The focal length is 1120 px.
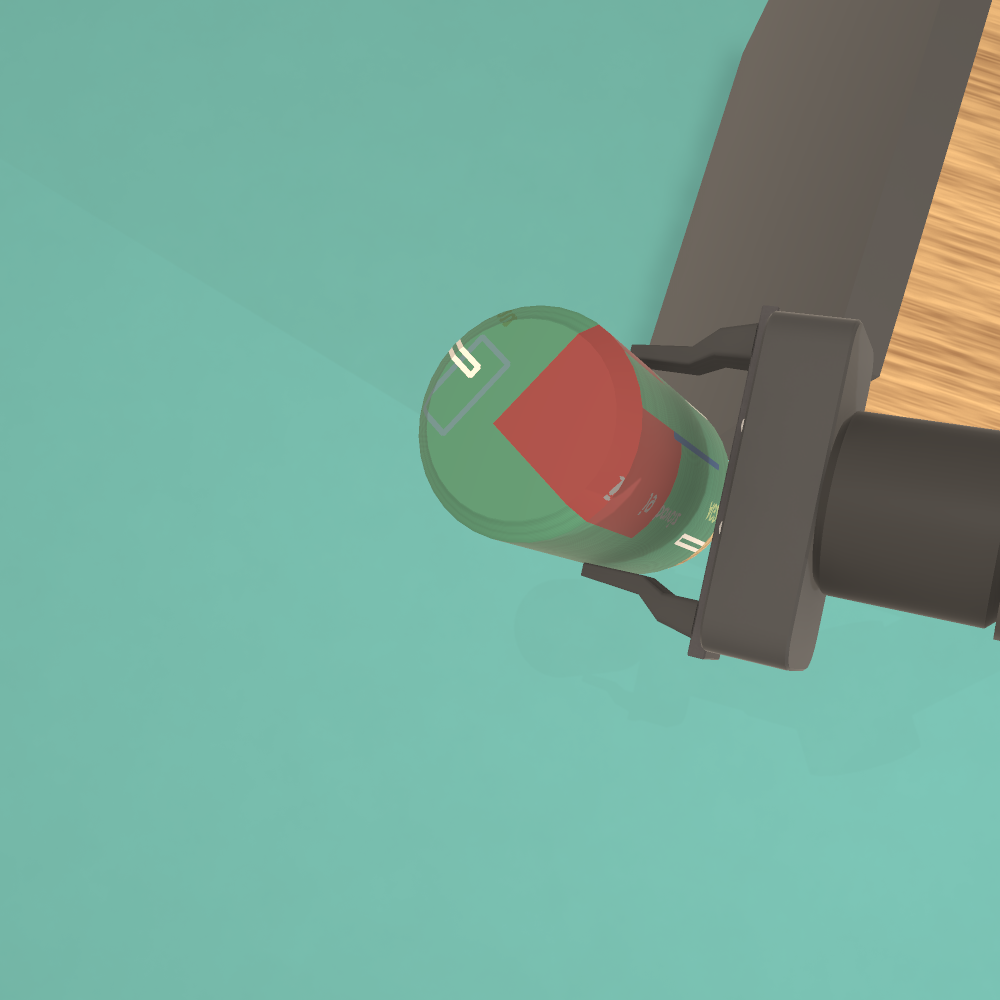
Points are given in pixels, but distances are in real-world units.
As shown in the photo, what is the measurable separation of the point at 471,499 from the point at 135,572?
1.08 m

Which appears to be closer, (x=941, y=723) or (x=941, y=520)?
(x=941, y=520)

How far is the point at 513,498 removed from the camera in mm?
336

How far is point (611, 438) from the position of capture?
12.82 inches

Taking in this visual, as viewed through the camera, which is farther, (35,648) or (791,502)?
(35,648)

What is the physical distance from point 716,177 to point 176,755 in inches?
35.19

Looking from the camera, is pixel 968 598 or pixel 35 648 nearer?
pixel 968 598

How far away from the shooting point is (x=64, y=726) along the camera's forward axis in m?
1.31

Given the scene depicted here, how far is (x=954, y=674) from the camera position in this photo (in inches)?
52.70

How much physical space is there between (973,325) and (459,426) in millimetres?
510

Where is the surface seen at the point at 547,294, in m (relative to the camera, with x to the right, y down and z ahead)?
(0.058, -0.251, 1.369)

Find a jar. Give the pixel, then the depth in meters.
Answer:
(569, 445), 0.331 meters

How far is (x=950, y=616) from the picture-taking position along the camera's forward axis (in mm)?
342

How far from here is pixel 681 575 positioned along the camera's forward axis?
52.85 inches

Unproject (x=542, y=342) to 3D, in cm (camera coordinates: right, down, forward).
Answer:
(1.3, -4.8, 33.9)

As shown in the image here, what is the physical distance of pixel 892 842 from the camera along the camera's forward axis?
4.330ft

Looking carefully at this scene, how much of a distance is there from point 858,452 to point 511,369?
0.355 ft

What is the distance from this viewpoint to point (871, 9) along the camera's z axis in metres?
0.60
